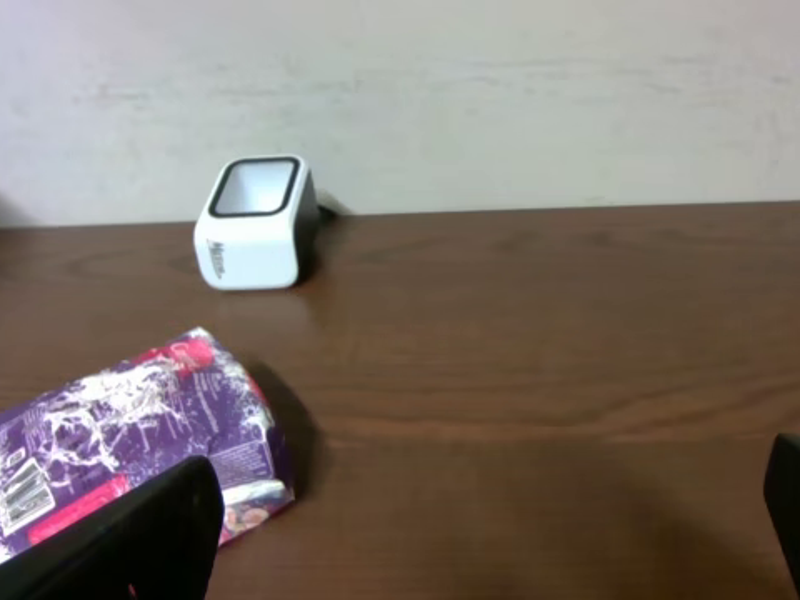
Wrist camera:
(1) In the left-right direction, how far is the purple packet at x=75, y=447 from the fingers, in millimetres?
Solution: left: 185 millimetres
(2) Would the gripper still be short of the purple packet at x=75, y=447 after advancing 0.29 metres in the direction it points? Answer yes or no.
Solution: no
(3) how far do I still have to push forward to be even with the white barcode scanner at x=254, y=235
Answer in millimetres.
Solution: 351 millimetres
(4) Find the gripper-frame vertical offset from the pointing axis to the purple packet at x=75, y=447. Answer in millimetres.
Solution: down: 92 millimetres
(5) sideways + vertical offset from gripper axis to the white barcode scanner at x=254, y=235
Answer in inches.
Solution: left: 7.4 inches; down: 2.6 inches
